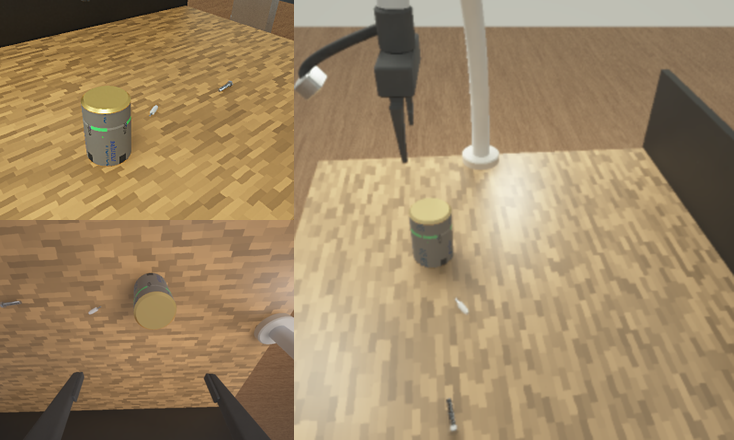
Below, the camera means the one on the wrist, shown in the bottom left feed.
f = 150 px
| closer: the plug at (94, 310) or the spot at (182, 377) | The plug at (94, 310) |
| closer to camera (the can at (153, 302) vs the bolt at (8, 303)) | The can |
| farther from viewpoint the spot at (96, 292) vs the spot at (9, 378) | The spot at (9, 378) |
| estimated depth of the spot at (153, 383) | 0.57 metres |
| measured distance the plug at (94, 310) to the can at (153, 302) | 0.18 metres |
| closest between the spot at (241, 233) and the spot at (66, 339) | The spot at (241, 233) |
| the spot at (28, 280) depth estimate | 0.32 metres |
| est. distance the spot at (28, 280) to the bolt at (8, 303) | 0.08 metres |
